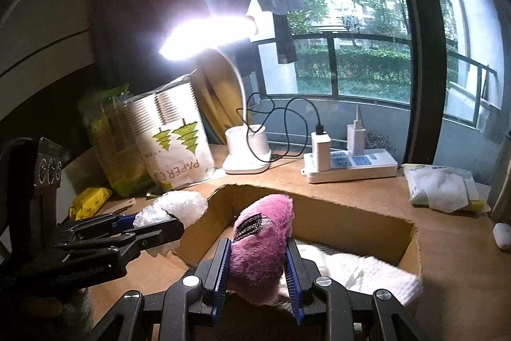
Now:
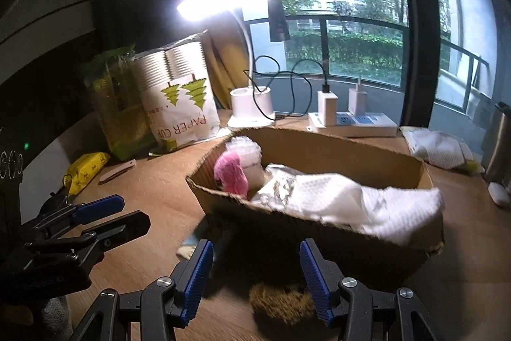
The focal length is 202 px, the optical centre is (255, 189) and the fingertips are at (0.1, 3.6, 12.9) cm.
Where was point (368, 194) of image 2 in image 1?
[343, 268]
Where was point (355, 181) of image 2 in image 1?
[333, 249]
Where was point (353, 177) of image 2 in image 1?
[335, 241]
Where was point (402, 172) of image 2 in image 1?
[390, 235]
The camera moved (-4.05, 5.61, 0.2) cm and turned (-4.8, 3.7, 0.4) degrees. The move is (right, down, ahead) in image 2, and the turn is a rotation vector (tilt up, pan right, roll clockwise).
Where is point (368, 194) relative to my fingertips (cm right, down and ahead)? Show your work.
Match in image 1: (343, 268)
Lens distortion: too large to triangulate
Depth by eye ≈ 18.1 cm
Right of the camera ≈ 11.3 cm
Down from the camera ≈ 0.5 cm
Offset = (right, down, depth) - fingertips = (11.3, 0.5, 18.1) - (0.1, 3.6, 12.9) = (11.2, -3.1, 5.2) cm
Is that point where the fingertips would close? no
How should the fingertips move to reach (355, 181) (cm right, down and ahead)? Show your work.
Match in image 1: (333, 249)
Lens distortion: too large to triangulate
Depth by eye ≈ 24.4 cm
Right of the camera ≈ 13.1 cm
Down from the camera ≈ -1.1 cm
Offset = (right, down, depth) - fingertips = (13.1, -1.1, 24.4) - (0.1, 3.6, 12.9) = (13.0, -4.7, 11.5) cm
Is that point where the fingertips would close? no
